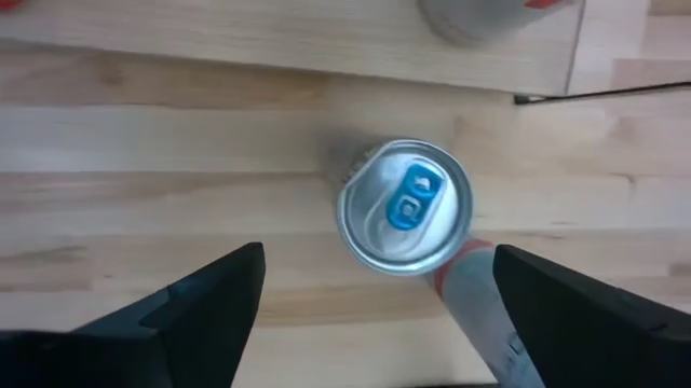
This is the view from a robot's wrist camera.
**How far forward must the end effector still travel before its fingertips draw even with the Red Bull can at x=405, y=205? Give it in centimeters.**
2.5cm

